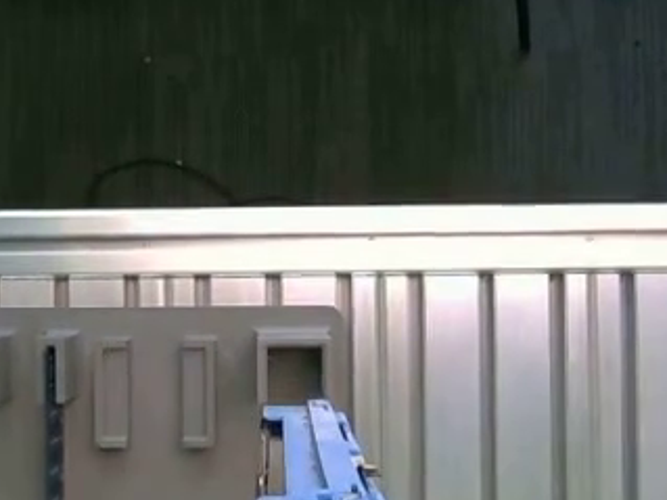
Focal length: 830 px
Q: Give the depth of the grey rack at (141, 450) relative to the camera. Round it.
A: ~44 cm
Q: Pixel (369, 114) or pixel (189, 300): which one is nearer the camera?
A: pixel (189, 300)
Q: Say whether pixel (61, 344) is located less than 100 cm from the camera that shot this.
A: yes
